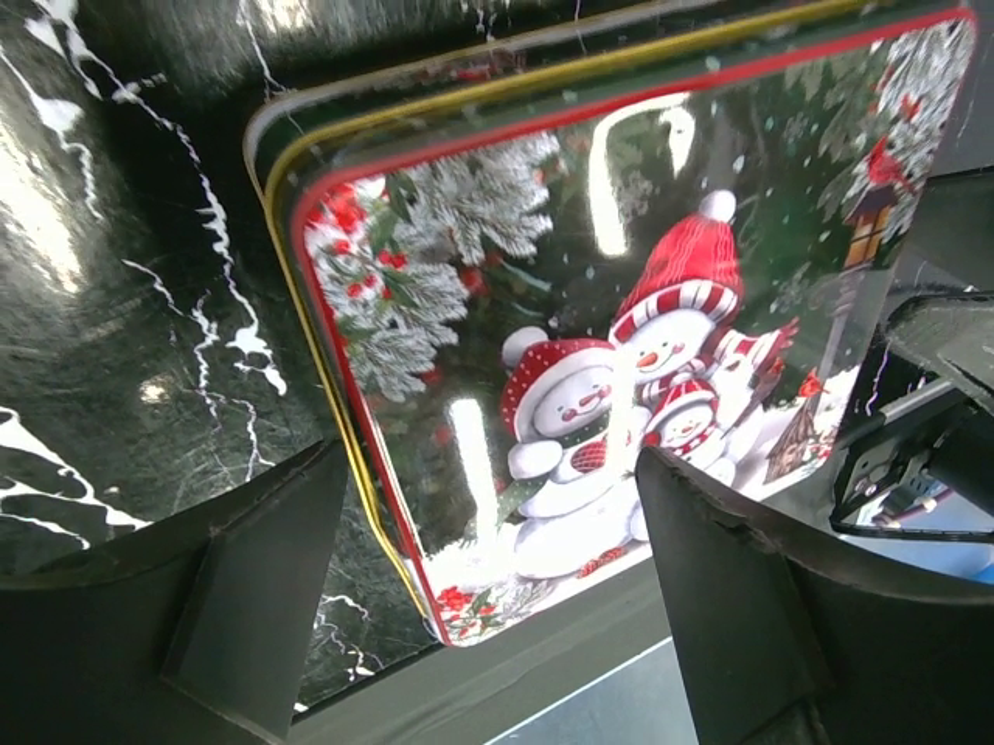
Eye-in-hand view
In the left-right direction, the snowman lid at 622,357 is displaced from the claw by 32 mm to the right.
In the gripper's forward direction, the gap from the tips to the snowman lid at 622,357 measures 20 mm.
